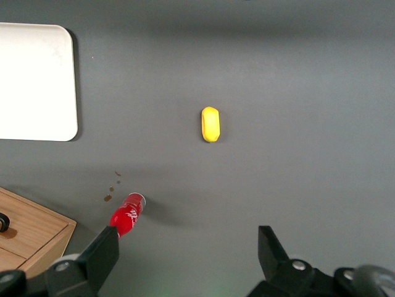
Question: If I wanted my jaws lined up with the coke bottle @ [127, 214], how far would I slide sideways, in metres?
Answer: The lateral move that lines the hand up with the coke bottle @ [127, 214] is 0.151 m to the left.

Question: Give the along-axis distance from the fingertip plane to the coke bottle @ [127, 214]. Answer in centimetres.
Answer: In the pointing direction, the distance still to close between the jaws and the coke bottle @ [127, 214] is 34.5 cm.

